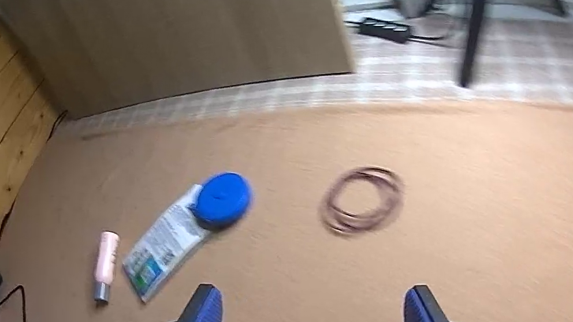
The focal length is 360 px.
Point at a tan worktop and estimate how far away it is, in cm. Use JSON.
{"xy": [483, 203], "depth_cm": 22.6}
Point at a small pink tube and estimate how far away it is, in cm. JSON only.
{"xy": [105, 266], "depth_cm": 30.0}
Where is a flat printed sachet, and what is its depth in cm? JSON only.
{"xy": [163, 252], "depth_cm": 29.2}
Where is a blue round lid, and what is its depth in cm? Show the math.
Pixel: (224, 198)
Edges: (197, 222), (246, 179)
Apparent size = √((246 - 197)² + (222 - 179)²) = 65 px
True size ≈ 5.5 cm
Depth = focal length · true size / apparent size = 360 · 5.5 / 65 = 30.5 cm
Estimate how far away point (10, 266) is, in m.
0.403
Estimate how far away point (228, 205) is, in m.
0.285
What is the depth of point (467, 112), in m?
0.270
